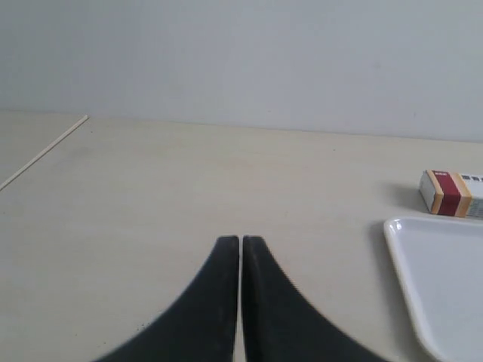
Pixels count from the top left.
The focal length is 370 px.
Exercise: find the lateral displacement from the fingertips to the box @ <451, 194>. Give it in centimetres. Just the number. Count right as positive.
25
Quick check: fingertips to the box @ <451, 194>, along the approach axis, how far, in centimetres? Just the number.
31
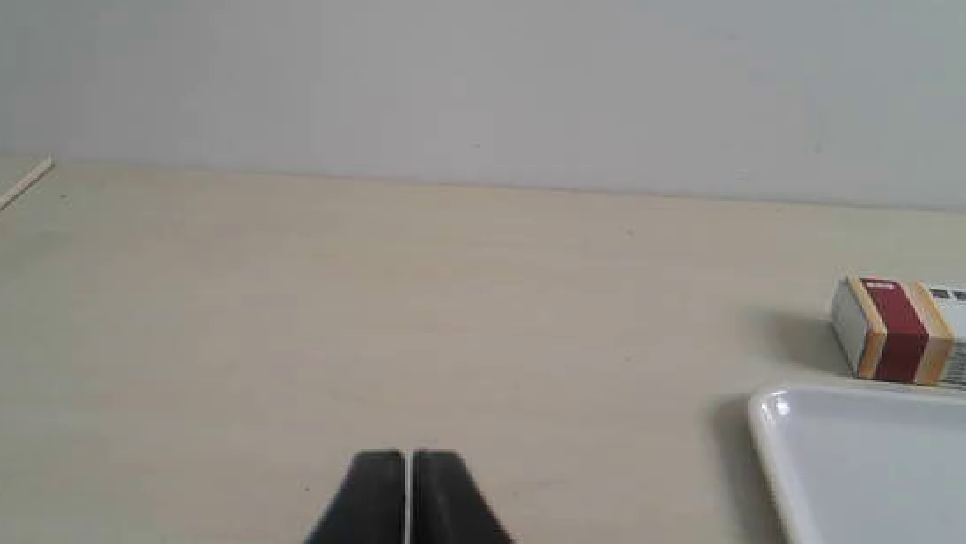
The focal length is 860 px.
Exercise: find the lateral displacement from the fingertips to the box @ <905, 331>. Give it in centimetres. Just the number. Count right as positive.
26
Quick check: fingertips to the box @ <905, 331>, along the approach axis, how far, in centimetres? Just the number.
31
